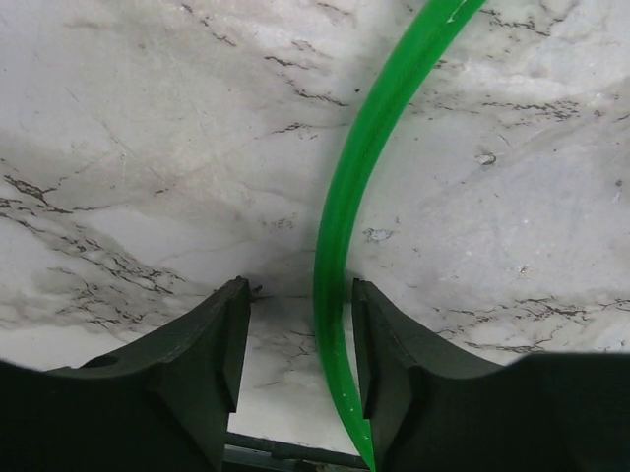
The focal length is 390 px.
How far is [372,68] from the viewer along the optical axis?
0.122 m

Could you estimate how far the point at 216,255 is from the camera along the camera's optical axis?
148 millimetres

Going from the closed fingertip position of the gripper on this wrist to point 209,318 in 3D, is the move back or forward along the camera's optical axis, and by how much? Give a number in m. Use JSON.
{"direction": "back", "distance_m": 0.047}

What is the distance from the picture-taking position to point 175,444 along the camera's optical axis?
75 mm

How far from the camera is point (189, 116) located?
12.9cm

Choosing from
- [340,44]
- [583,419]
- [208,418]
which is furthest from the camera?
[340,44]

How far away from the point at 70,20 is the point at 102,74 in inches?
0.66

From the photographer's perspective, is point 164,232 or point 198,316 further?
point 164,232

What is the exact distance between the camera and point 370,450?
178 millimetres

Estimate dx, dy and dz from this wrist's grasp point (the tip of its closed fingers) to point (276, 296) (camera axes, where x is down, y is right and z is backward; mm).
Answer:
(3, -10, -5)

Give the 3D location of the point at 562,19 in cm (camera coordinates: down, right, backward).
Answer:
(-6.7, 7.4, -11.6)

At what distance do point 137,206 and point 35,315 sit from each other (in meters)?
0.070

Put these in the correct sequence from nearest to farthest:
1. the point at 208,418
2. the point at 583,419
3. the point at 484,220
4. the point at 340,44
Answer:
the point at 583,419
the point at 208,418
the point at 340,44
the point at 484,220

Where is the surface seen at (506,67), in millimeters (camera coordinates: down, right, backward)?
(-55, 60, -121)

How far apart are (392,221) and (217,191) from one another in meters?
0.064

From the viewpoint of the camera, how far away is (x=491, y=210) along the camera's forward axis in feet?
0.457

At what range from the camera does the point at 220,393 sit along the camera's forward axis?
10.6cm

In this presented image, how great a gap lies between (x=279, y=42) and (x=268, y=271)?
80mm

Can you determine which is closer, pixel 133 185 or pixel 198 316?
pixel 198 316

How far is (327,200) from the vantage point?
0.137 metres

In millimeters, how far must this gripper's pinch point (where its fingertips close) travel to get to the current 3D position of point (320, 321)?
15

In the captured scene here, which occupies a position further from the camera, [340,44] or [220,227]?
[220,227]

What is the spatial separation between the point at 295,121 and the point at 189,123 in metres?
0.036

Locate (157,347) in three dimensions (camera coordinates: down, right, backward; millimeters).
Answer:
(23, -35, -82)

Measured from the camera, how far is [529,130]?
5.06 inches

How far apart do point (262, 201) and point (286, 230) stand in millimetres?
14

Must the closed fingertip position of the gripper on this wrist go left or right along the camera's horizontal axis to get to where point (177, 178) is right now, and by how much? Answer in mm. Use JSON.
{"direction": "left", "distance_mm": 43}
